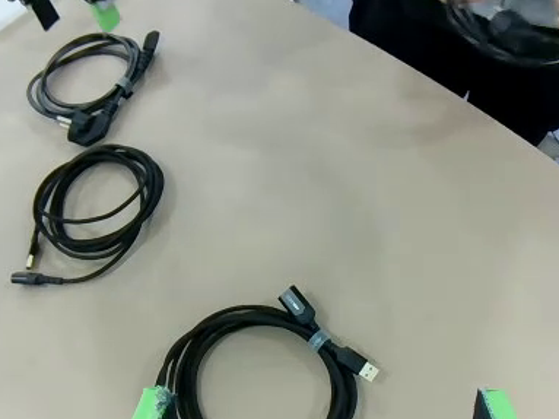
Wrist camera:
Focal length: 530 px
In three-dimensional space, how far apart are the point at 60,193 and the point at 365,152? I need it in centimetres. ~32.0 centimetres
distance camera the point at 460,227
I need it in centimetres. ~46.9 centimetres
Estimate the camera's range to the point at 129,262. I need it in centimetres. ~49.1 centimetres
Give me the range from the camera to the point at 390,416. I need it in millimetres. ~390 millimetres
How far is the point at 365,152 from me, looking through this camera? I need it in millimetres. ~523 millimetres
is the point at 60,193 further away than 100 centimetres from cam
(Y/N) N
